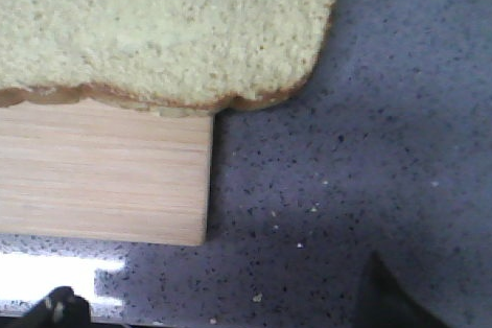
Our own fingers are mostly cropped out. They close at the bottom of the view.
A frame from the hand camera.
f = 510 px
Query: hand lined up w/ the wooden cutting board seen at (89,169) to within 1 inch?
Result: No.
